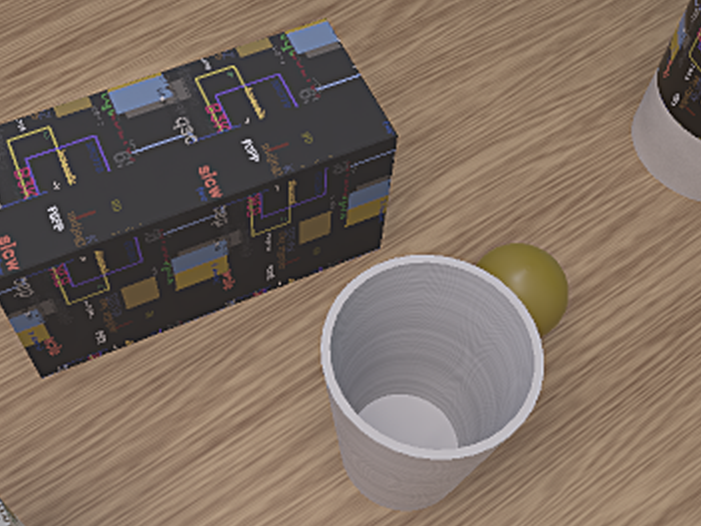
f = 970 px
Question: Say which is nearer to the lens: the surface at (44, 168) or the surface at (142, 335).
Answer: the surface at (44, 168)

Question: Give me the range from the camera to the cup at (427, 375). I need it in cm.
Answer: 40.2 centimeters

Question: What's the depth to the surface at (560, 339)? I need it in cm.
Answer: 44.0 centimeters

Question: At what distance from the camera does the surface at (347, 160) appear? I need it in cm.
Answer: 37.9 centimeters

Question: What distance separates the surface at (124, 258) from the camera? I need it in cm.
Answer: 36.6 centimeters

Question: Please compute the straight-line distance between the cup at (427, 375) and the surface at (110, 108). I need it in cm.
Answer: 16.8 centimeters

Question: Tell me how far into the scene the surface at (110, 108) sits, measured from the camera. I need it in cm.
Answer: 37.9 centimeters

Question: More than 81 centimeters between the camera and the surface at (26, 216)?
Answer: no

